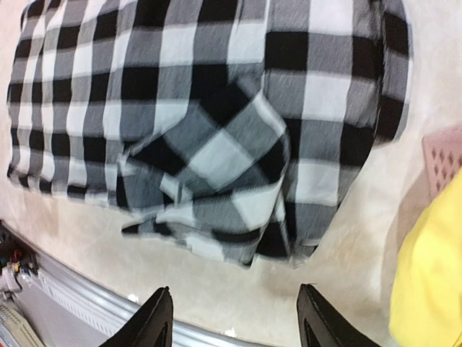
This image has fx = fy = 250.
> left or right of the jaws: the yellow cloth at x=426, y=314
Right.
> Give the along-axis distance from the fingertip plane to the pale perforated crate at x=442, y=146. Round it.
~3 inches.
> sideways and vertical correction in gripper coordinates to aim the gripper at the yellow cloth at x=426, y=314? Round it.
6 inches to the right, then 3 inches down.
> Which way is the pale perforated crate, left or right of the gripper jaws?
Right.
